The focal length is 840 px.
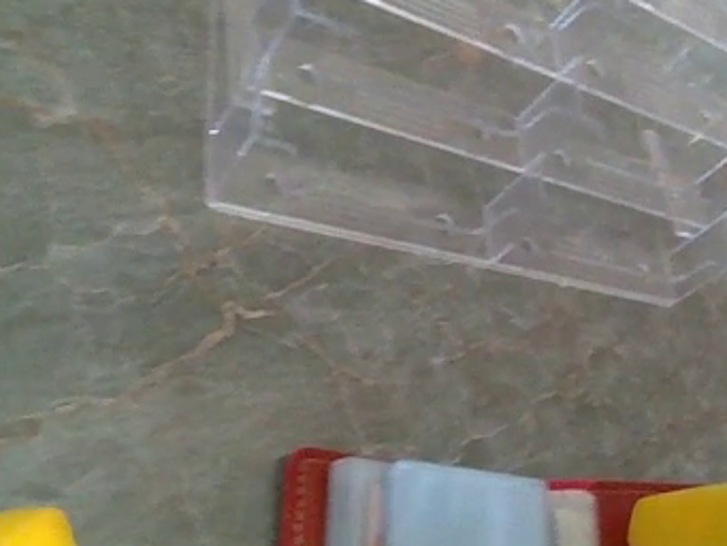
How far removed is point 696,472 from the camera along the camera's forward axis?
1.000 feet

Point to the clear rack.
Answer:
[504,45]

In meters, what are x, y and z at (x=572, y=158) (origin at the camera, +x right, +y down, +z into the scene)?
(0.073, -0.040, 0.284)

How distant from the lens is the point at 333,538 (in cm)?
21.4

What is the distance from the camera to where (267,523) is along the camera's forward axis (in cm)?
21.4

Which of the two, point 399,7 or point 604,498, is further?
point 604,498

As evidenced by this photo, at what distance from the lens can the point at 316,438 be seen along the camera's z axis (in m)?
0.229

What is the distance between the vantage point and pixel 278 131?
0.832 ft

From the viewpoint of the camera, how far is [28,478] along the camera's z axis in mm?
191

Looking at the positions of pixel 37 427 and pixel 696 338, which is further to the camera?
pixel 696 338

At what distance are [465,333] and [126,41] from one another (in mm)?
132

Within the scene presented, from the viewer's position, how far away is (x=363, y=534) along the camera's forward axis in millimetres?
214

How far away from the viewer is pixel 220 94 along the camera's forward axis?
0.821 ft

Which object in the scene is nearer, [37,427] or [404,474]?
[37,427]

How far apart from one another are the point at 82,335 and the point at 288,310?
5.5 centimetres

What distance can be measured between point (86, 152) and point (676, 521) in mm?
187

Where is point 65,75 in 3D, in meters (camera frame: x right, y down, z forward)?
(-0.077, -0.052, 0.227)

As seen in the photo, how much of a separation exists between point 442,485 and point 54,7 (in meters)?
0.164
